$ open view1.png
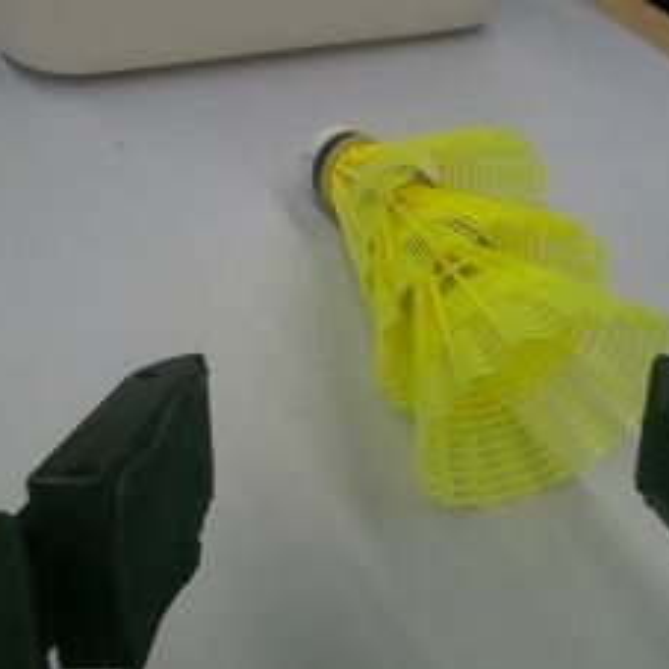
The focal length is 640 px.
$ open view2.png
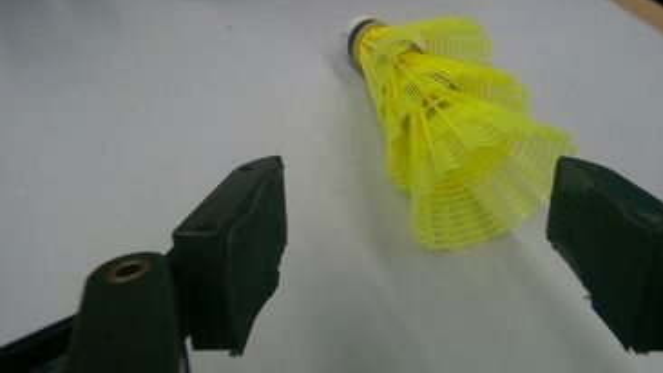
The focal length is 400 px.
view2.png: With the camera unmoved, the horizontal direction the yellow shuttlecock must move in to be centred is left.
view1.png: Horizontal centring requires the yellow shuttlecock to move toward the left.
